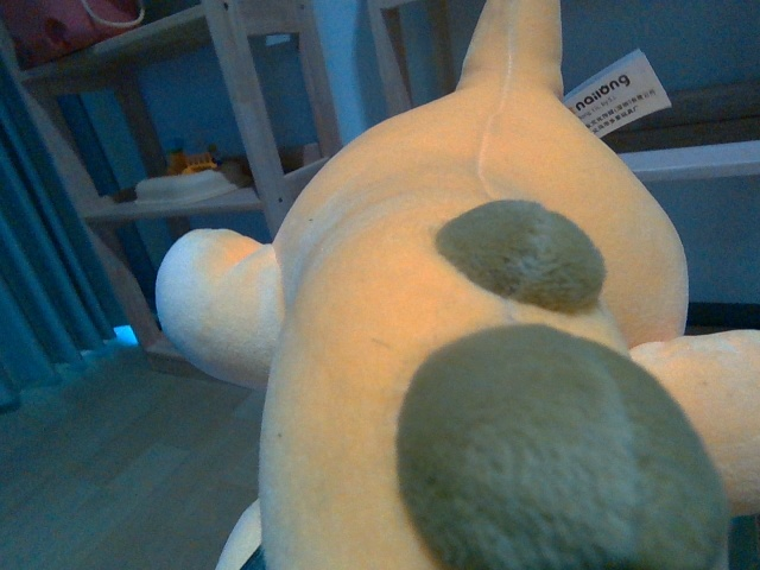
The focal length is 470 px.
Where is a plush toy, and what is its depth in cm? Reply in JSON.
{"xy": [436, 469], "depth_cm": 5.2}
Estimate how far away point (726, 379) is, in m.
0.086
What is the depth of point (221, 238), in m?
0.137
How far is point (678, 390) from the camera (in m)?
0.088
